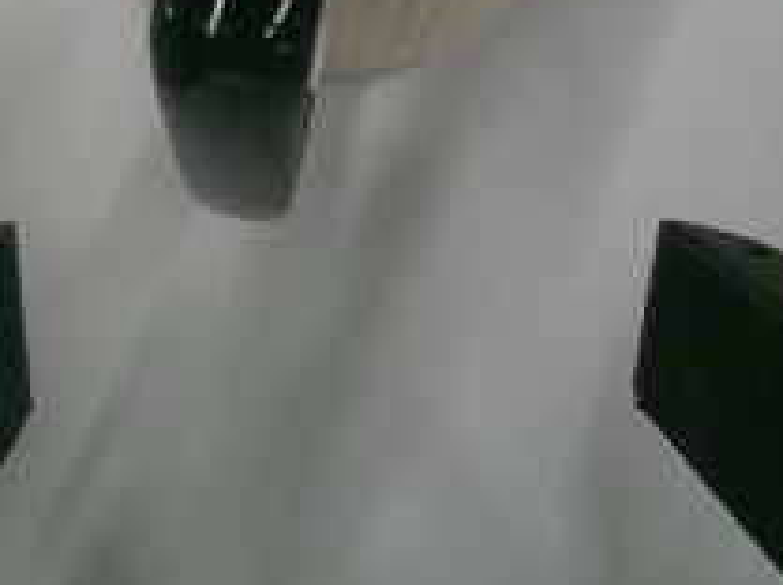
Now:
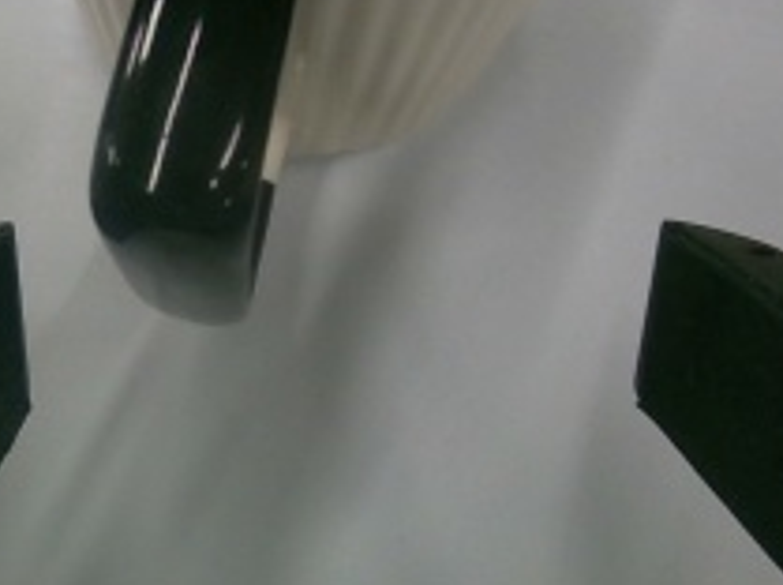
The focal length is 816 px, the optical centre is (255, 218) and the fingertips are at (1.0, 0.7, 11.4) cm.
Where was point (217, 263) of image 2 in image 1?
[270, 116]
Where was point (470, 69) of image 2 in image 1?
out of view
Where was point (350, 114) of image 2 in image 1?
[387, 27]
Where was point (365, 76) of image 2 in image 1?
out of view
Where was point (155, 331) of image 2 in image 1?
[175, 280]
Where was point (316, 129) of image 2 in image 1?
[354, 42]
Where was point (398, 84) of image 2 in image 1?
out of view
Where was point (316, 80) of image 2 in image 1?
out of view
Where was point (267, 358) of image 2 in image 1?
[292, 322]
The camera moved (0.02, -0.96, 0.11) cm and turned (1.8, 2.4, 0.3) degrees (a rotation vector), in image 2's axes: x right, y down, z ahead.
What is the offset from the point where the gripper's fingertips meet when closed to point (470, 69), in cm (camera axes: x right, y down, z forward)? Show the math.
Same point in image 1: out of view, so can't triangulate
Depth by eye: about 13.8 cm
Right of the camera = (x - centre x) * depth / focal length = (470 - 255) * 13.8 / 816 = 3.6 cm
Down from the camera = (y - centre y) * depth / focal length = (69 - 218) * 13.8 / 816 = -2.5 cm
Offset = (right, down, depth) - fingertips = (3.6, -2.5, 13.8) - (1.0, 0.7, 11.4) = (2.6, -3.2, 2.4) cm
If I closed now, would that point be between the fingertips? no
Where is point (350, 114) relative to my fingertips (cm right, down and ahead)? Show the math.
Same point in image 1: (387, 27)
Lens distortion: small
Without the rotation = (387, 27) rotated by (-1.8, -2.4, -0.3) degrees = (350, 54)
Shift in y = 54 - 114 = -60 px
Pixels from centre = 54 - 218 = -164 px
Depth = (focal length * move down - pixels from centre * move ahead) / shift = (816 * (-0.96) - (-164) * 0.11) / (-60) = (-783.36 - (-18.04)) / (-60) = -765.32 / (-60) = 12.8 cm
Right of the camera = (x - centre x) * depth / focal length = (350 - 255) * 12.8 / 816 = 1.5 cm
Down from the camera = (y - centre y) * depth / focal length = (114 - 218) * 12.8 / 816 = -1.6 cm
Offset = (right, down, depth) - fingertips = (1.5, -1.6, 12.8) - (1.0, 0.7, 11.4) = (0.5, -2.3, 1.4) cm
If I closed now, would that point be between the fingertips? no
